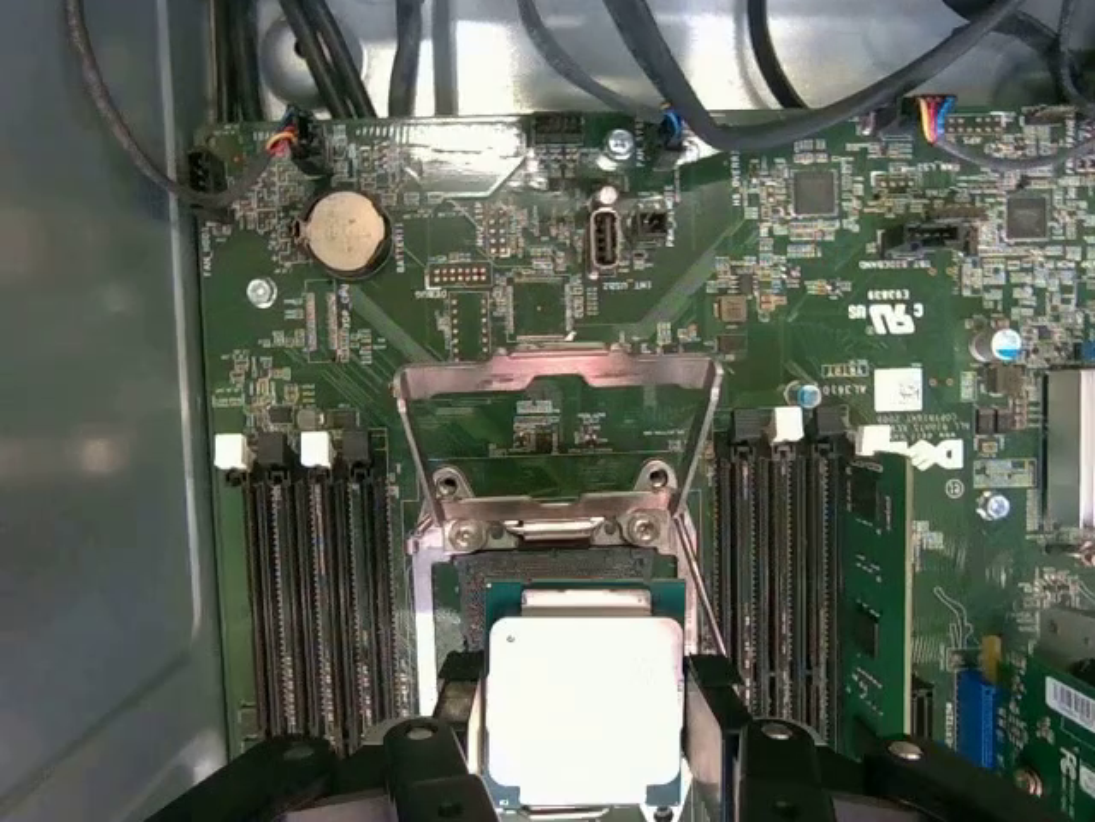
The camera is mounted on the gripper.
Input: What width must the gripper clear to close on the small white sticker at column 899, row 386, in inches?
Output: 0.5
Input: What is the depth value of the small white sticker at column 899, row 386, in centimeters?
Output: 18.4
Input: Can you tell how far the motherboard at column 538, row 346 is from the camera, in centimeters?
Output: 18.1
